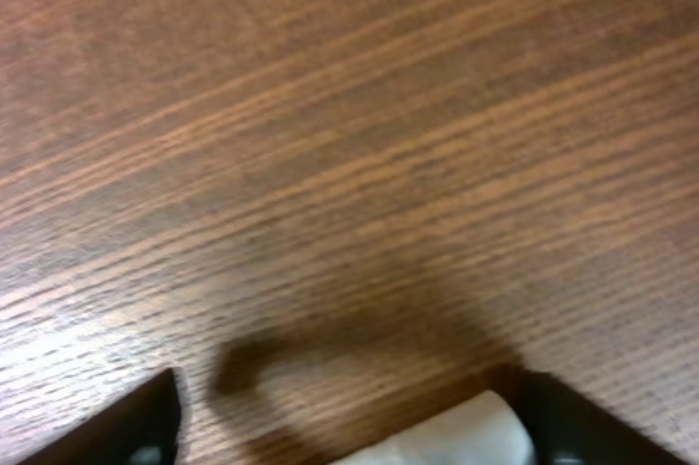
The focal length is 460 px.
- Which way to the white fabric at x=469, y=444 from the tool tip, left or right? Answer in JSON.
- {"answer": "right"}
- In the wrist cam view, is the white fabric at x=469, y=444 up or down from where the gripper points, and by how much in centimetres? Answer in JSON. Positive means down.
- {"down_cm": 0.5}
